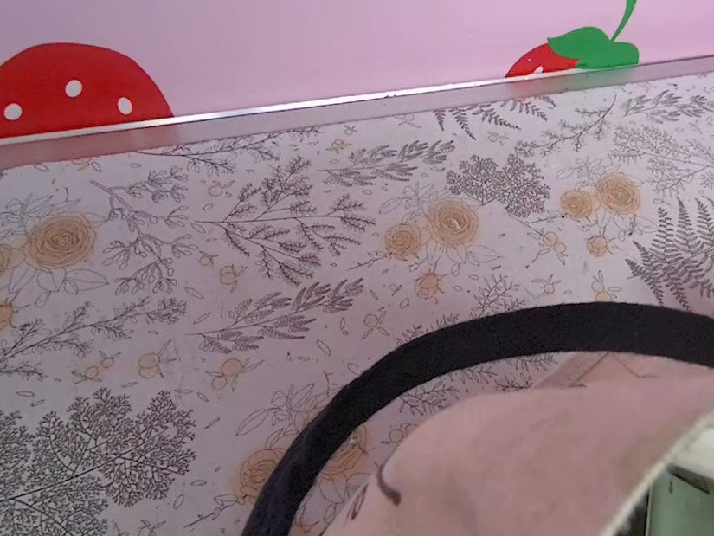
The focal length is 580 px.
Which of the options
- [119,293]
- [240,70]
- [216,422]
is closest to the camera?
[216,422]

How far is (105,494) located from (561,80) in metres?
0.44

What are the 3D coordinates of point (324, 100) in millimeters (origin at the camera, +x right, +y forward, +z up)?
(-22, 494, 127)

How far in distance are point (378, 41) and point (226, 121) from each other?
13.0 centimetres

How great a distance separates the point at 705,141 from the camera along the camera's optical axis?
1.519 ft

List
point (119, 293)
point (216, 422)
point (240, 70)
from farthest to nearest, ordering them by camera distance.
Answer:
1. point (240, 70)
2. point (119, 293)
3. point (216, 422)

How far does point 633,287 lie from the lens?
0.40 meters

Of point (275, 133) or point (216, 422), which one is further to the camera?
point (275, 133)

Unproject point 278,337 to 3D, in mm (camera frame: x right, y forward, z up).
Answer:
(-44, 402, -41)

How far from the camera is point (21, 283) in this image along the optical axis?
0.43 m

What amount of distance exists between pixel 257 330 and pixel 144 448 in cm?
8.3

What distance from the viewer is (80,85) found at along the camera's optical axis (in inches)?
17.88

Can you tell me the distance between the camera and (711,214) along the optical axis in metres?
0.43

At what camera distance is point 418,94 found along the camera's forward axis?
0.50 m

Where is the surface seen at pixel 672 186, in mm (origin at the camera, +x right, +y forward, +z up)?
(264, 441, 64)

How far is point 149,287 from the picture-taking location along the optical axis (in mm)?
424

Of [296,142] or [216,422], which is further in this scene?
[296,142]

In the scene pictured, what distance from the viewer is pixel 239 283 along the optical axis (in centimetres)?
42.3

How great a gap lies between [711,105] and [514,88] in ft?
0.64

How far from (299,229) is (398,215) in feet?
0.23

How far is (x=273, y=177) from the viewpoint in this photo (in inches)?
18.24

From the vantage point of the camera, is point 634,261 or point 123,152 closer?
point 634,261

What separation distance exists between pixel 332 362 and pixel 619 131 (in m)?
0.30
